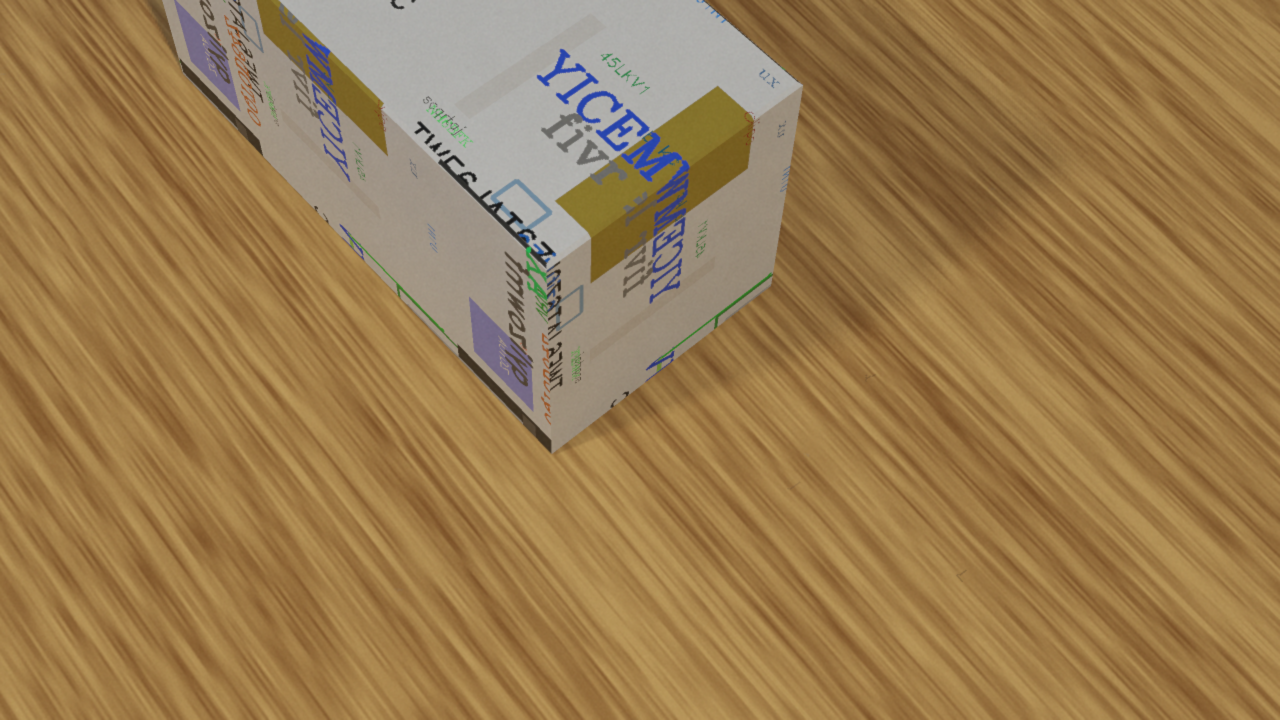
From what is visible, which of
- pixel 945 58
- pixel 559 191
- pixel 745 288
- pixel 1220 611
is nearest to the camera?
pixel 559 191

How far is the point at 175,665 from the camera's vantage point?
0.36 metres

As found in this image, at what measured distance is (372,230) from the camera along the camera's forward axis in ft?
1.28

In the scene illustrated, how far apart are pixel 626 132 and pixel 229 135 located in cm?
12.3

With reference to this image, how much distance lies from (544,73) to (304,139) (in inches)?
2.65

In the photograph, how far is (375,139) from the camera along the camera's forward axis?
35.6 centimetres

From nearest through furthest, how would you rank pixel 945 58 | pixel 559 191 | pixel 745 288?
pixel 559 191, pixel 745 288, pixel 945 58

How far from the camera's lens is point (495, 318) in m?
0.36

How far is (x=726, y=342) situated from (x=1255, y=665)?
123mm

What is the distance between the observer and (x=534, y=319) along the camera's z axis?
1.138ft

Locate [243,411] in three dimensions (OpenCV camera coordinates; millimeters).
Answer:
(-81, 11, 391)

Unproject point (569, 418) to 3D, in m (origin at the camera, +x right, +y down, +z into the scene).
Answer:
(-0.014, 0.012, 0.380)

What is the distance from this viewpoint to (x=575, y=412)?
0.38 metres

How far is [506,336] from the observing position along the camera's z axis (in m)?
0.36

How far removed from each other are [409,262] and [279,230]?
1.71 inches

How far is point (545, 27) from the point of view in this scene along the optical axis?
1.159 feet

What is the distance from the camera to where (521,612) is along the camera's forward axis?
370mm

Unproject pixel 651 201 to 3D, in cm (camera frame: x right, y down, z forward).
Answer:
(0.2, -2.8, 33.8)

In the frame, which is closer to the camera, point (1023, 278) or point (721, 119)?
point (721, 119)

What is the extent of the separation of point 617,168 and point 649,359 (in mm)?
61

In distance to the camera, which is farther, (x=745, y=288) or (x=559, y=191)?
(x=745, y=288)

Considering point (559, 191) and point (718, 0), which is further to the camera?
point (718, 0)
